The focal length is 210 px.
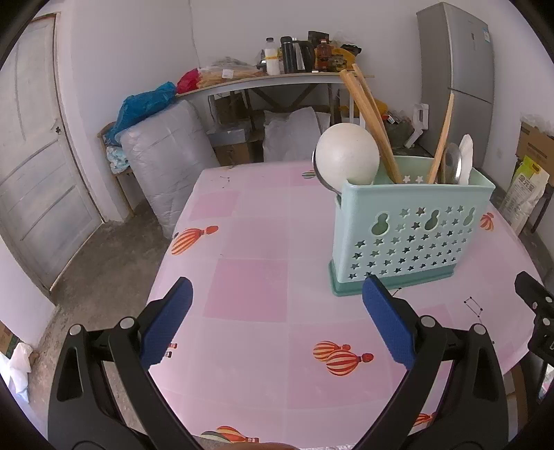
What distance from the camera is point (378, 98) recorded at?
1.79m

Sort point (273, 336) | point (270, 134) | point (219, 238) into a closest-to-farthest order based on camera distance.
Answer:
point (273, 336)
point (219, 238)
point (270, 134)

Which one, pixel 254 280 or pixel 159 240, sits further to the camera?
pixel 159 240

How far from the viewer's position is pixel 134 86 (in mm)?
1161

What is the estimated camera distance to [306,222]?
34.3 cm

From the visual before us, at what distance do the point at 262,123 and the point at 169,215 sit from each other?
1.00m

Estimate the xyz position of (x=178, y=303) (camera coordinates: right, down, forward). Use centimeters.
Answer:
(-4.8, 4.0, 8.8)

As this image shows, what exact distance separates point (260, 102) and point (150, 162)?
4.728 ft

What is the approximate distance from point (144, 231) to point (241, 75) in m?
1.10

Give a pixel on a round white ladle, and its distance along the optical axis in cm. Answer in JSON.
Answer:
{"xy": [347, 158], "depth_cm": 15.6}

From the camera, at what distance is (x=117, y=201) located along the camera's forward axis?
3.969 feet

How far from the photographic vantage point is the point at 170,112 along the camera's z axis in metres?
0.85

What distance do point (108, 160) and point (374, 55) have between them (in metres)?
2.51

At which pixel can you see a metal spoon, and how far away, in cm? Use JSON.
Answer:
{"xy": [452, 168], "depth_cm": 16.1}

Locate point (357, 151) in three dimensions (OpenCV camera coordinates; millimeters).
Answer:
(62, -54, 152)

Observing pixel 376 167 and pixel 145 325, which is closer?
pixel 145 325

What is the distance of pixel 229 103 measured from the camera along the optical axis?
64.49 inches

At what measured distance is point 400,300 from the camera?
79mm

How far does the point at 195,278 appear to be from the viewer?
0.27 meters
